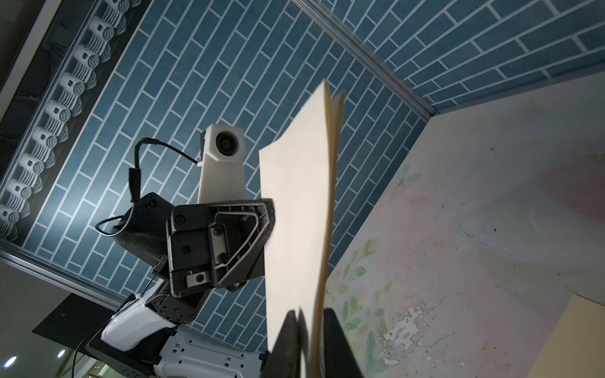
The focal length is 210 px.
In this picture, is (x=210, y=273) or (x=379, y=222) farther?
(x=379, y=222)

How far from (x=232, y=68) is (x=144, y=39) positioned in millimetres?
234

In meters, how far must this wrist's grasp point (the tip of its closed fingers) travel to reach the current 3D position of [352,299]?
0.505

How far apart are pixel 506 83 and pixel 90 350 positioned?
94.4cm

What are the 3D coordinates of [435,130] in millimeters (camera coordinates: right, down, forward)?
(370, -184, 619)

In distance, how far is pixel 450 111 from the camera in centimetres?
61.5

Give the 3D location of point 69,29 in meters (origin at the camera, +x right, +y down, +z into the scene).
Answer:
(-0.587, -0.389, 0.526)

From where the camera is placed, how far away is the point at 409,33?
51.9 cm

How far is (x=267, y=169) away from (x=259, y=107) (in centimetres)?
57.6

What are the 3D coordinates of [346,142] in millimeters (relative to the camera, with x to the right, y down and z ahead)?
(131, -172, 710)

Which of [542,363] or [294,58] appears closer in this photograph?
[542,363]

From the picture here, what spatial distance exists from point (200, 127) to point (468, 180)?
0.698 metres

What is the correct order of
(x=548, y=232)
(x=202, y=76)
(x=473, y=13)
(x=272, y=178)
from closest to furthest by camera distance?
(x=272, y=178) < (x=548, y=232) < (x=473, y=13) < (x=202, y=76)

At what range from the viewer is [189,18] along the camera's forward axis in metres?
0.592

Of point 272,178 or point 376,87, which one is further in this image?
point 376,87

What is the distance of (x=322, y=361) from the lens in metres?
0.080

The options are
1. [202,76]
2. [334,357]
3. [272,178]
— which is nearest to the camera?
[334,357]

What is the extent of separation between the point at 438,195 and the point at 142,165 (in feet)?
2.630

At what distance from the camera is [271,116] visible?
0.662m

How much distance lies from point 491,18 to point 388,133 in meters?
0.359

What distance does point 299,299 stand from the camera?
9.5 cm

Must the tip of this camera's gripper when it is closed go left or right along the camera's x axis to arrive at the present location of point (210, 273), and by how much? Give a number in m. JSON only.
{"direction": "left", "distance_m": 0.082}

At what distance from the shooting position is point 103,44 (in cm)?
55.1

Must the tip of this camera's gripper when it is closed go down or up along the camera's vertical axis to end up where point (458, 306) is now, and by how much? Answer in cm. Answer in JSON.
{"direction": "down", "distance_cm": 10.5}

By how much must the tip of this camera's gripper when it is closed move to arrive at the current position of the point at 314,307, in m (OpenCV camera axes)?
(0.003, -0.012, -0.014)

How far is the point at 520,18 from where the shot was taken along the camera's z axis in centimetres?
36.4

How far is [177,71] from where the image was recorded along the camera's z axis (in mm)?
605
